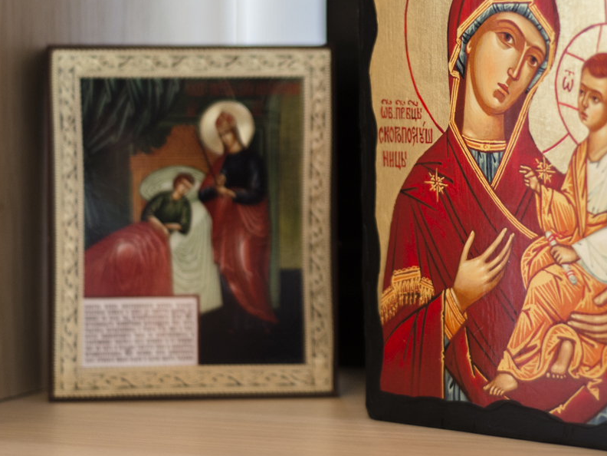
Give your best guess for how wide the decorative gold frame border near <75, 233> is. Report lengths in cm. around 14.1 centimetres
